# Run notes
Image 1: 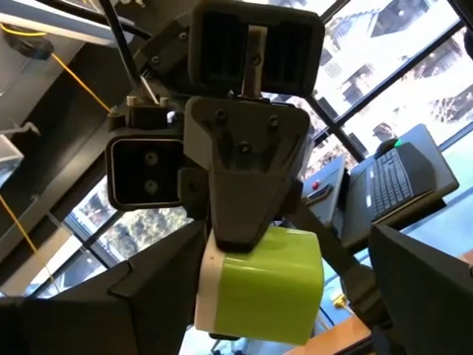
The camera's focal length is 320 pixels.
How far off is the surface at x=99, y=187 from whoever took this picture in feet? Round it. I'd estimate 12 ft.
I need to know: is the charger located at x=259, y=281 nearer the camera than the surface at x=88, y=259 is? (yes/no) Yes
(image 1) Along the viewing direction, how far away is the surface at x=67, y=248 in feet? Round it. 13 ft from the camera.
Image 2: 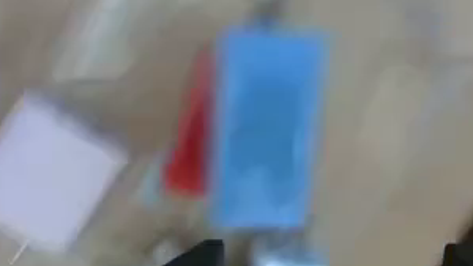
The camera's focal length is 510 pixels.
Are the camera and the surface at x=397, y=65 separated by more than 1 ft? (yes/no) No
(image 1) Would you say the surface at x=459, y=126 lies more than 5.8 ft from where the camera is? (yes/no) Yes
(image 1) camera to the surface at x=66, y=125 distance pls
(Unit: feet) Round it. Somewhere near 11 ft.
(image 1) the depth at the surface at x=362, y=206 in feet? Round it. Around 3 ft.
